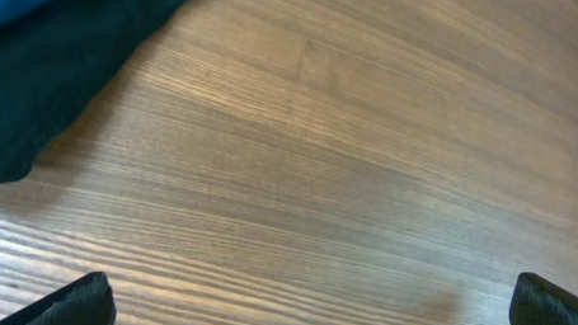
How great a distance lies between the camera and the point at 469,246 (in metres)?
0.391

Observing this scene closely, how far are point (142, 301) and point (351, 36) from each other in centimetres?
30.0

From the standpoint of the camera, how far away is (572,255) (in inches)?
17.36

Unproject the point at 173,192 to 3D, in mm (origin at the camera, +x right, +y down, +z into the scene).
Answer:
(-83, 21, 305)

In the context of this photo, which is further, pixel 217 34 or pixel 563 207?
pixel 563 207

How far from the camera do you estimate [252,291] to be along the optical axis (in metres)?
0.307

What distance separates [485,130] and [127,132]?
0.364 metres

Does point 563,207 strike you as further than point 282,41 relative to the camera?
Yes

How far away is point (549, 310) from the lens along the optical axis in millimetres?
78

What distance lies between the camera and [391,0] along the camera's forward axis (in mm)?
445

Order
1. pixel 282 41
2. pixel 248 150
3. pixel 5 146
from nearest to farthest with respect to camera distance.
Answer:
pixel 5 146 < pixel 248 150 < pixel 282 41

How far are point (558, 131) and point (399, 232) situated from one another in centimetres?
28.9

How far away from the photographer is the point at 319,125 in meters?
0.366

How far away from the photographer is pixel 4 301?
0.832 feet

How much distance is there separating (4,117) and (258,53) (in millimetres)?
200

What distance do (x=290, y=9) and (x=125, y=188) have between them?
0.730 feet

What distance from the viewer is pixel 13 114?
8.82 inches

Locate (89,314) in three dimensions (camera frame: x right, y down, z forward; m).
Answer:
(-0.041, 0.032, 0.090)

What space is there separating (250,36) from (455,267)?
0.283 m

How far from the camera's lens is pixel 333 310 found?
0.325m

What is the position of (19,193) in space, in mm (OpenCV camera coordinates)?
(-169, 19, 271)

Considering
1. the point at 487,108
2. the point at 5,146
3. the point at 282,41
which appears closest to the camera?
the point at 5,146

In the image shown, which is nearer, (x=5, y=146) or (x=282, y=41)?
(x=5, y=146)
